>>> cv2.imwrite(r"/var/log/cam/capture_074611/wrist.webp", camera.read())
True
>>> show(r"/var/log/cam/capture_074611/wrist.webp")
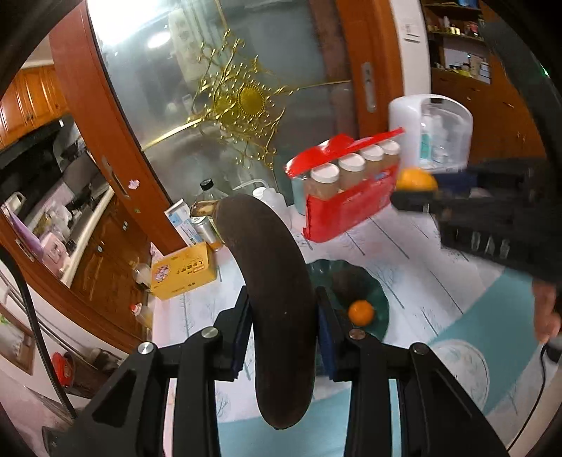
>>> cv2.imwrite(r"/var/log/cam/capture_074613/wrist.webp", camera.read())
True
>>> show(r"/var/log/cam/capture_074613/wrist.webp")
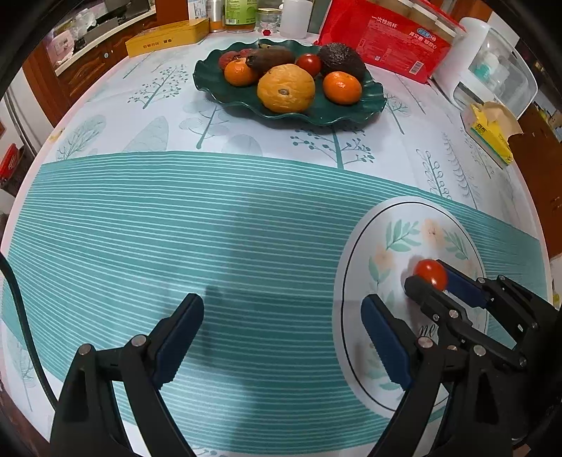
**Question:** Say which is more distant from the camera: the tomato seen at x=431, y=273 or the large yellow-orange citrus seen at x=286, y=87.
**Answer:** The large yellow-orange citrus.

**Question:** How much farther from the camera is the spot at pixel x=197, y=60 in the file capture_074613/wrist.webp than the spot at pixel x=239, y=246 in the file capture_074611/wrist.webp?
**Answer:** 5.4in.

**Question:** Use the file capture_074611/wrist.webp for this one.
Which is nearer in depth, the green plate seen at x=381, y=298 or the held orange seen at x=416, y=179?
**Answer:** The held orange.

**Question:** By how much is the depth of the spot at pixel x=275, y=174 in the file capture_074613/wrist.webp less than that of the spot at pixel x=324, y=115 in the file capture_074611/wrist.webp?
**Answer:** 14.6in.

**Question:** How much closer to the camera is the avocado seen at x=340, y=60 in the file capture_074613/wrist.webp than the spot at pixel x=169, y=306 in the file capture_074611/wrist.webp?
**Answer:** 11.6in.

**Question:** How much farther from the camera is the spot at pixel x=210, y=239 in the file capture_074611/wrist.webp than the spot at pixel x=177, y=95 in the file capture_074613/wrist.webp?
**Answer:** 14.2in.

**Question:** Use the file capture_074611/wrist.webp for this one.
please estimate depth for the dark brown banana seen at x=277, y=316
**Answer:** Around 3.8in.

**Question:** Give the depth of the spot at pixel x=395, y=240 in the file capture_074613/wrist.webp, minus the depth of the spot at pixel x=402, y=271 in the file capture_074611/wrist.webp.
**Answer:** -10.0in.

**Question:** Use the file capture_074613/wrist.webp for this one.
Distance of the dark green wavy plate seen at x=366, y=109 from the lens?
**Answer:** Around 7.8in.

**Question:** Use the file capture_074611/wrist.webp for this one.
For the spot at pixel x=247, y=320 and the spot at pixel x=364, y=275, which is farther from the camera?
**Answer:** The spot at pixel x=364, y=275.

